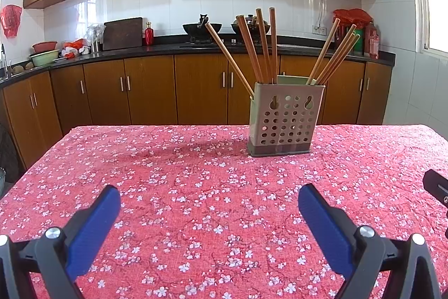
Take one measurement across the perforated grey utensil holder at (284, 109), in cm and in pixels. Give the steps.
Actual size ~ 15.6 cm
Edges: (282, 154), (289, 75)
Size in pixels = sqrt((289 - 282)**2 + (154 - 75)**2) = 79 px
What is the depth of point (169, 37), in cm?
190.9
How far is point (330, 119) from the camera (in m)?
1.640
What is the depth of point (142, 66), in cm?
148.0
